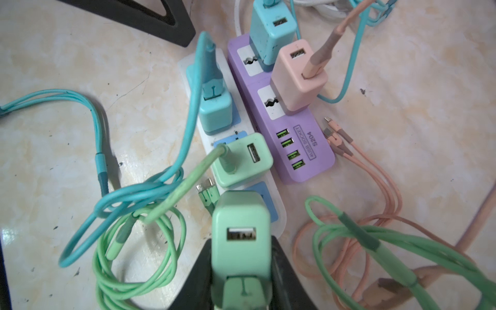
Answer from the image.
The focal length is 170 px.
Which is closer to the camera if you compare the plug seen at (297, 91) and the lilac power strip?
a. the lilac power strip
b. the plug
b.
Estimate the distance from the camera to the green connector seen at (247, 160).
a. 10 inches
b. 5 inches
b.
